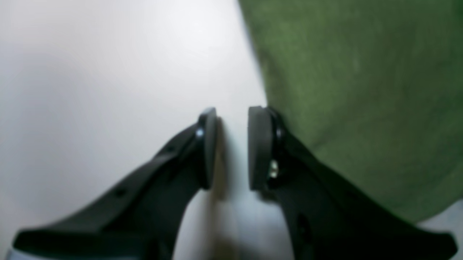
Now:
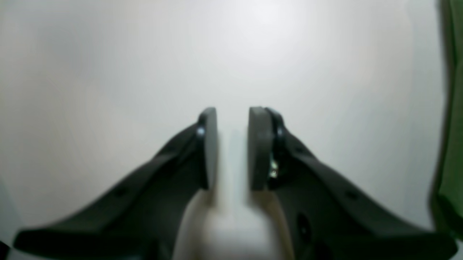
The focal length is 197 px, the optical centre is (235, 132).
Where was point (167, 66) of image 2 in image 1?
[8, 134]
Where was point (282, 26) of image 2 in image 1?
[97, 67]
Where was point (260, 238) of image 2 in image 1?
out of view
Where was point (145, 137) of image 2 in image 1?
[12, 209]
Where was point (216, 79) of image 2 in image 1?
[55, 135]
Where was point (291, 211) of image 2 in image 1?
on the gripper
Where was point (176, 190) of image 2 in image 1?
on the gripper
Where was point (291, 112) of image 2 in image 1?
[131, 148]
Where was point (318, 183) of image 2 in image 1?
on the gripper
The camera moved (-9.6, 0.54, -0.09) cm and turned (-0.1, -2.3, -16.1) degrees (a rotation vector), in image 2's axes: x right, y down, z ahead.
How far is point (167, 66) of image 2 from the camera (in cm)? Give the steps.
Match in image 1: (8, 134)
Lens distortion: too large to triangulate
Depth by eye ≈ 13.7 cm
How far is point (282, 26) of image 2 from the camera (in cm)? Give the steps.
Match in image 1: (97, 67)
Lens distortion: small
Without the rotation = (97, 67) rotated by (0.1, 2.3, 16.1) degrees = (131, 34)
Shift in x = 131 − 282 = -151 px
Pixels from centre = 131 − 235 = -104 px
Depth = (focal length × move right − pixels from centre × move ahead) / shift = (197 × (-9.6) − (-104) × (-0.09)) / (-151) = (-1891.2 − 9.36) / (-151) = -1900.56 / (-151) = 12.6 cm
